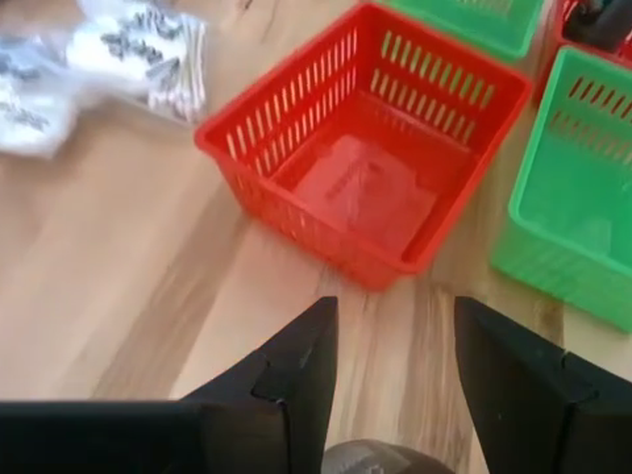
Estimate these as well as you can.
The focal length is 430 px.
Q: A crop window starts centred on the image; to move it farther from the green basket at (626, 238), should it slide right or left?
A: Left
Q: If a hand at the photo's centre retreats from the white packet at (11, 103), does it go right or left?
A: Right
Q: Imagine wiping the image blank with a sideways stroke beginning at the left border. Does the white packet at (11, 103) vanish ahead of the centre point?
A: Yes
